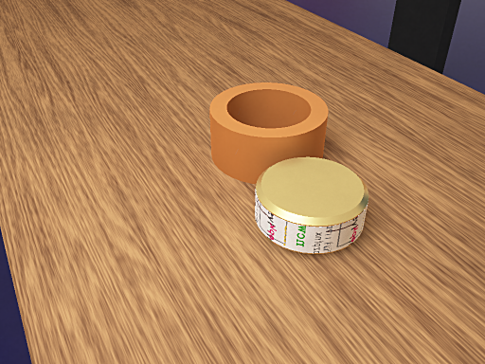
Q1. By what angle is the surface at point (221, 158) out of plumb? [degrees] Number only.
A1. 0

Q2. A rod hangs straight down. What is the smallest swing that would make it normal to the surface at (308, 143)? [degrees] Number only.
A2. 90

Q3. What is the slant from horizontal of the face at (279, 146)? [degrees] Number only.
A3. 90

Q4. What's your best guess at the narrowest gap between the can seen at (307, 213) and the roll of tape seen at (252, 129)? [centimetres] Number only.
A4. 0.9

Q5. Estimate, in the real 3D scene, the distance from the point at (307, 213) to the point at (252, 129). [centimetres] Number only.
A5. 10.3

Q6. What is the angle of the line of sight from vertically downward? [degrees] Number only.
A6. 54

